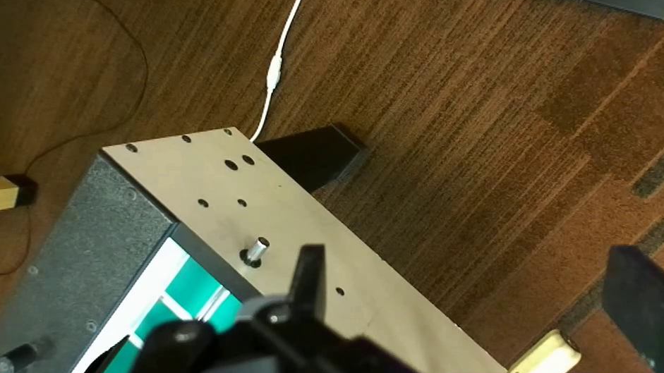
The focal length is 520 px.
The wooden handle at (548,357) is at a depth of 48.7 centimeters.
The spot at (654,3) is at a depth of 103.2 centimeters.
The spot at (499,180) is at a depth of 122.7 centimeters.
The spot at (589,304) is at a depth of 120.6 centimeters.
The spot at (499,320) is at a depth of 128.2 centimeters.
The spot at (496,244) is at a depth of 125.3 centimeters.
